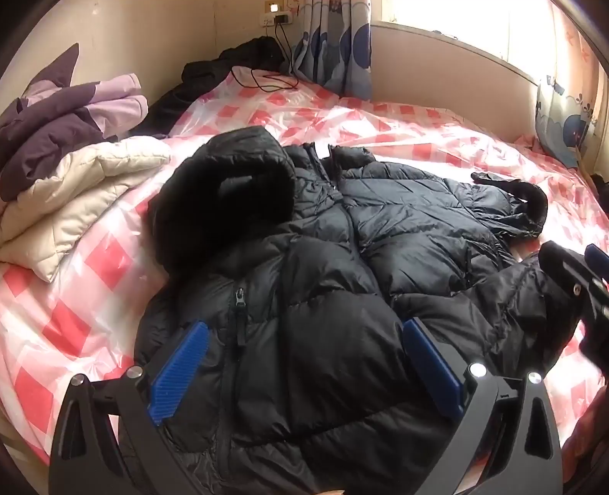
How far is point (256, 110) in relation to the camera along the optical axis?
57.5 centimetres

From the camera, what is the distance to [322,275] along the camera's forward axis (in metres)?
0.222

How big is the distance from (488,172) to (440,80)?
1.655ft

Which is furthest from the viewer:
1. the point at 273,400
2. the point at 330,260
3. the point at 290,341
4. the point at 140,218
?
the point at 140,218

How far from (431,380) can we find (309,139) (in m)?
0.571

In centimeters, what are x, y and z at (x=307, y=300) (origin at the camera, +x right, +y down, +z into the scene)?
(0.3, 4.7, 20.9)

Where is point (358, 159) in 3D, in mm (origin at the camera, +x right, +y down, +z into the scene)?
(109, -179, 453)

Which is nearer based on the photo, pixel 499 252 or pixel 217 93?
pixel 499 252

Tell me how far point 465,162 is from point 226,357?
27.19 inches

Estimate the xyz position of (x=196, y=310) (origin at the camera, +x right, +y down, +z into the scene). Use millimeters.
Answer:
(-109, 62, 215)

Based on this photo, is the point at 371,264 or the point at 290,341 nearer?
the point at 290,341

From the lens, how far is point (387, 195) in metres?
0.338

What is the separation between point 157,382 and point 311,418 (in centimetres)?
11.4

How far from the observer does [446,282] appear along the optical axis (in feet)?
0.711

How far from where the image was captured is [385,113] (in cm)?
68.2

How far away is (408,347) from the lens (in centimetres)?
10.0

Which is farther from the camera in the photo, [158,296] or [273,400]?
[158,296]

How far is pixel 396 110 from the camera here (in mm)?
697

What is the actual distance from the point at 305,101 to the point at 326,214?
53.3cm

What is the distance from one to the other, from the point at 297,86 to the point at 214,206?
605 mm

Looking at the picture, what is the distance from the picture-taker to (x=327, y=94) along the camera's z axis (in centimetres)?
70.6

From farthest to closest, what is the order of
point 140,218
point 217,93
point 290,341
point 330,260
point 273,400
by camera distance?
point 217,93 → point 140,218 → point 330,260 → point 290,341 → point 273,400

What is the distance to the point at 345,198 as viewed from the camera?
12.71 inches
